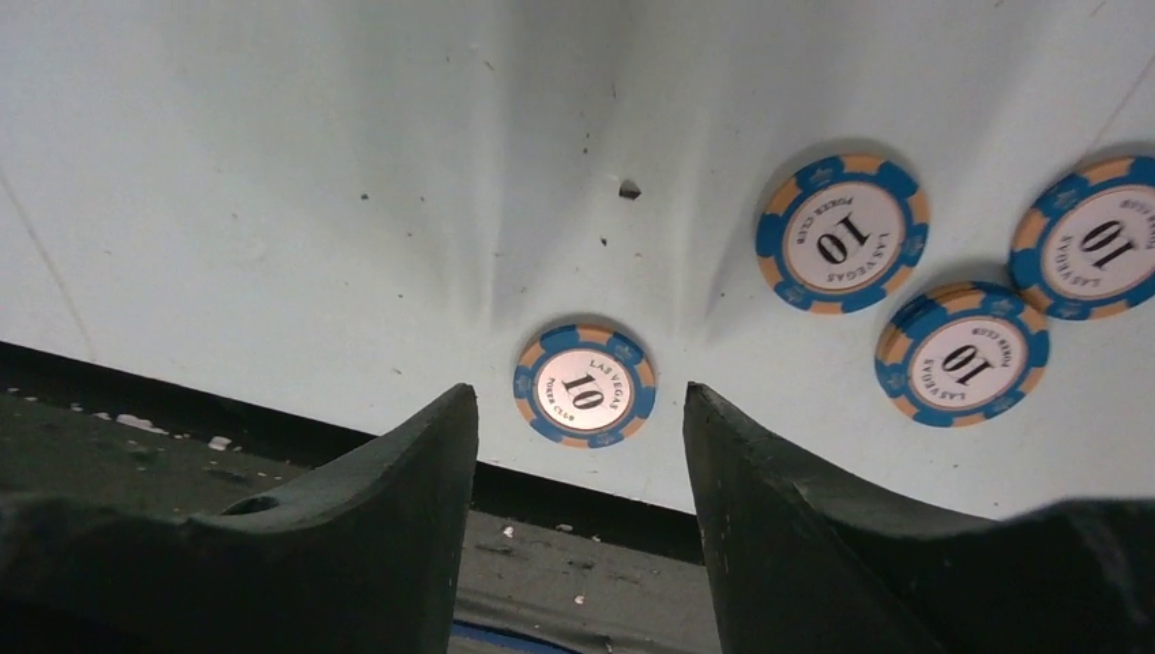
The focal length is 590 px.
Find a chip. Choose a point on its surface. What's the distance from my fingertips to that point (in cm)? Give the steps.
Where the fingertips would meet: pixel (580, 397), depth ≈ 14.9 cm
Chip: pixel (839, 241), depth ≈ 14.1 cm
Ahead = object depth − fingertip depth = 14.1 − 14.9 = -0.8 cm
Right of the fingertips ≈ 6.3 cm
Down from the fingertips ≈ -3.8 cm
Straight-line distance = √(ahead² + right² + down²) = √((-0.8)² + 6.3² + (-3.8)²) = 7.4 cm
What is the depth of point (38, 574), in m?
0.033
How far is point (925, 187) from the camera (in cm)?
13.6
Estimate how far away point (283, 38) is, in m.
0.131
